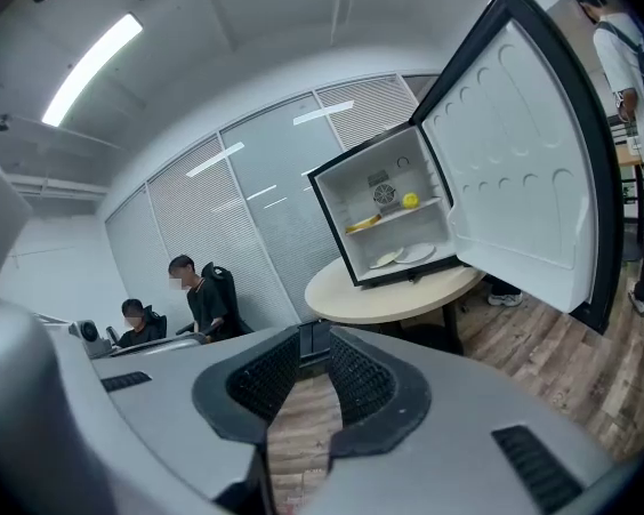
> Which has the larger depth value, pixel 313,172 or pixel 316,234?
Pixel 316,234.
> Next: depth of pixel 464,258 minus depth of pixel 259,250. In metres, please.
-1.24 m.
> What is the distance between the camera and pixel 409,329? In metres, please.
1.23 m.
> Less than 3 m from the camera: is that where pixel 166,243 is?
Yes.
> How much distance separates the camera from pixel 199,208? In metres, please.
1.51 m.
